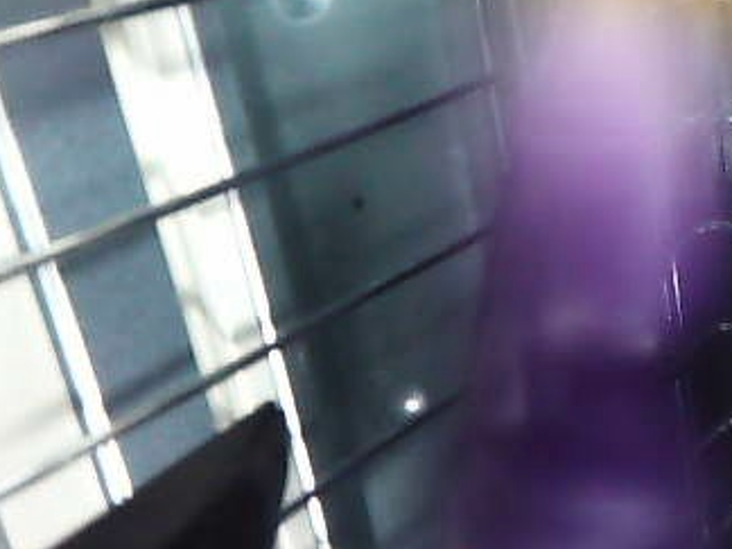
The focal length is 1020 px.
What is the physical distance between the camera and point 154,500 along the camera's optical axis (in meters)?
0.102

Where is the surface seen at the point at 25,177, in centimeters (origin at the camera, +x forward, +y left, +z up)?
(19.0, 5.9, 1.8)

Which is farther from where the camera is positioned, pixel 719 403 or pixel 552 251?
pixel 719 403

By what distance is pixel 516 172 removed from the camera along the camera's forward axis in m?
0.164

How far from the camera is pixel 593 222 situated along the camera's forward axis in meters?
0.159

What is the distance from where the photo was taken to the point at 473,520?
0.517 ft

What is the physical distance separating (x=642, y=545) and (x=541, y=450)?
20mm

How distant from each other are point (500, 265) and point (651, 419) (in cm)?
3.4

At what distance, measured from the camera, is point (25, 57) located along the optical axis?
183 mm

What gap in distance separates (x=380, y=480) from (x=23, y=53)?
0.115 m

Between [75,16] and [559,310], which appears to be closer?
[559,310]

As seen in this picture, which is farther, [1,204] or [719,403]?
[719,403]

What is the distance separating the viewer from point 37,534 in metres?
0.205

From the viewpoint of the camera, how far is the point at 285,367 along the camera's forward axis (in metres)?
0.215

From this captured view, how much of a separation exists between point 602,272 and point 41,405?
107 mm

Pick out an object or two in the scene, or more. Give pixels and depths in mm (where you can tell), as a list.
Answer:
- wire rack (129, 224)
- purple eggplant (597, 507): 151 mm

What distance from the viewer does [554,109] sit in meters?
0.165

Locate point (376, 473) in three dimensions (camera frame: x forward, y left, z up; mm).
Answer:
(231, -3, -44)
